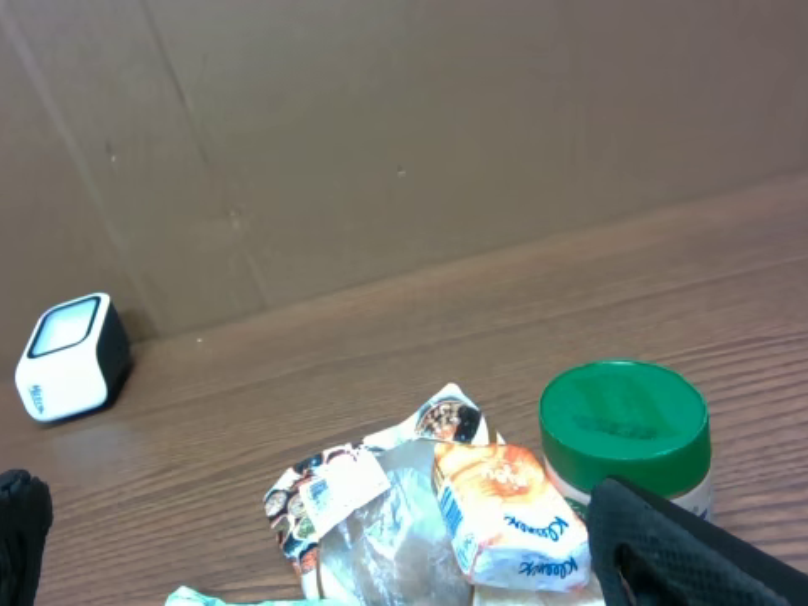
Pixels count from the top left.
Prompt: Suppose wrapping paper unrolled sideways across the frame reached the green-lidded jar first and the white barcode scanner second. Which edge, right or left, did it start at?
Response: right

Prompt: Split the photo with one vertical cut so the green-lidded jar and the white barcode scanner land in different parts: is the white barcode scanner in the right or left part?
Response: left

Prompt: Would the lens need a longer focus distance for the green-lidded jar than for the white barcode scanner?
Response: no

